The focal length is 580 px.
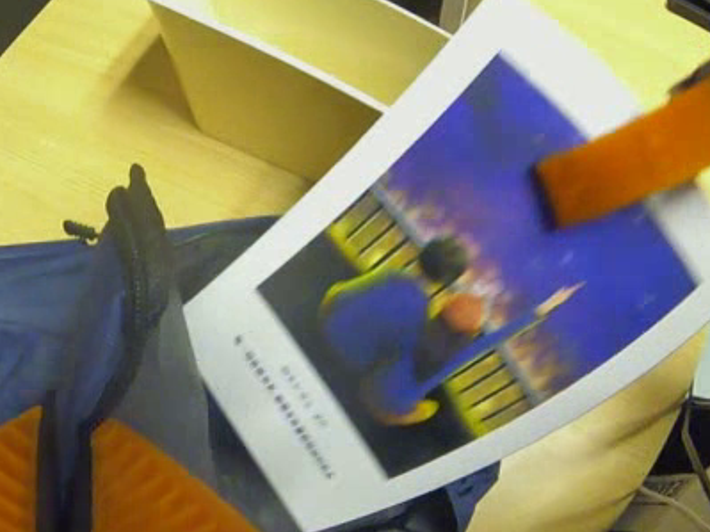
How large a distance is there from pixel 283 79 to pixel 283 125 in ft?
0.22

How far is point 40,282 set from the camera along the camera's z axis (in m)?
0.32

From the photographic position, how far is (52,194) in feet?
1.50

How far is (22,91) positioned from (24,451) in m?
0.53

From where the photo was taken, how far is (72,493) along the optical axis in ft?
0.31

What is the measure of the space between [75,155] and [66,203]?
57mm

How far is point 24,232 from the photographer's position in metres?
0.44

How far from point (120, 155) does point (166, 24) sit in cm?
17.9

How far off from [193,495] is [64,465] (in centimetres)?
2.9

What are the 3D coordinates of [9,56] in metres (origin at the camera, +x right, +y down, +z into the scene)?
(-0.360, -0.265, 0.495)

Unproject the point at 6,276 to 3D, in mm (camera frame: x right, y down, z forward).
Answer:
(-222, 12, 317)

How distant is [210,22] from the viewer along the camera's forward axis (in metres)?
0.33

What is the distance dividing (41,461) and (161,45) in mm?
543

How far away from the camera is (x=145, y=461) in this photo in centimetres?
11.2

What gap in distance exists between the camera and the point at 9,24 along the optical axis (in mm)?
474

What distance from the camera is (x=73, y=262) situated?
332 mm

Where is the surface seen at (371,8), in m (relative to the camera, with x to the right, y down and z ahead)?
(0.028, -0.199, 0.377)

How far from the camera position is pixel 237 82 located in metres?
0.39
